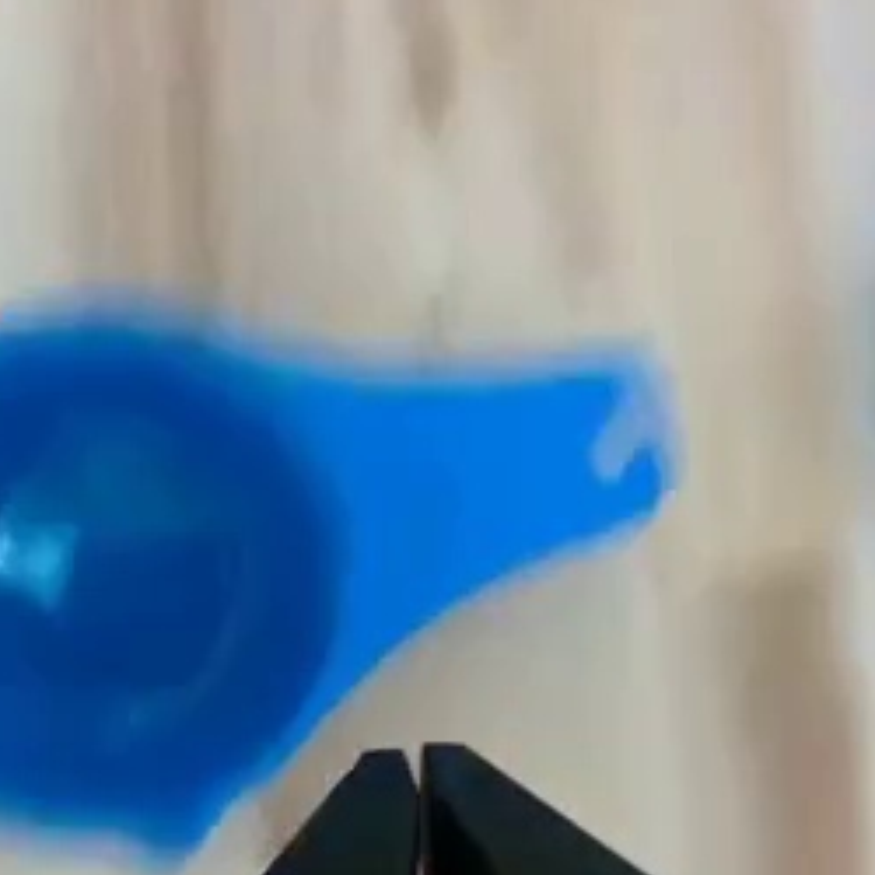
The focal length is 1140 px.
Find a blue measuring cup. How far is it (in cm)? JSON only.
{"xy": [169, 512], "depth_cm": 19.6}
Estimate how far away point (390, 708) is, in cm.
22.5
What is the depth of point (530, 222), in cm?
22.9
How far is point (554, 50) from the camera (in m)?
0.230
